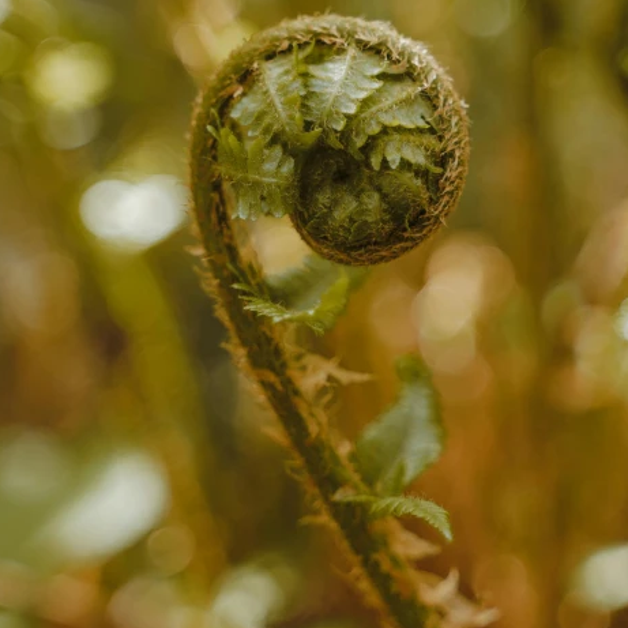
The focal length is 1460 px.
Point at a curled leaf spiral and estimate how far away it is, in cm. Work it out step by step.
Position in the image: (339, 135)
Edge pixels: (222, 70), (454, 200)
Span in the image = √((454 − 222)² + (200 − 70)²) = 266 px
True span ≈ 3.2 cm
Distance = focal length × true span ÷ span in the image = 1460 × 3.2 ÷ 266 = 17.6 cm
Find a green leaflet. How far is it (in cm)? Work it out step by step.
Position in the image: (402, 433)
Edge pixels: (380, 493), (427, 368)
Span in the image = √((427 − 380)² + (493 − 368)²) = 134 px
True span ≈ 1.8 cm
Distance = focal length × true span ÷ span in the image = 1460 × 1.8 ÷ 134 = 19.6 cm
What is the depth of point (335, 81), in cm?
17.3
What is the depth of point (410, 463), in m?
0.193
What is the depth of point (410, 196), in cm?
17.3
